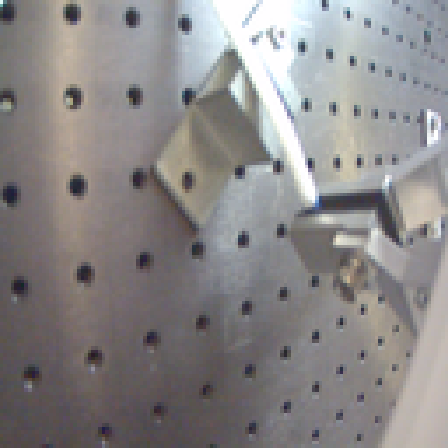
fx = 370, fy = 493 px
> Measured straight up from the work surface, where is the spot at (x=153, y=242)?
0 mm.
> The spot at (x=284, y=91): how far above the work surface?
28 mm.
